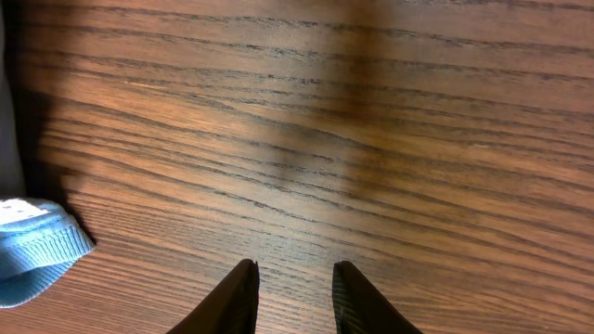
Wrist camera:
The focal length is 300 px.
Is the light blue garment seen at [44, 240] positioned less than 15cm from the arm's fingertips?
Yes
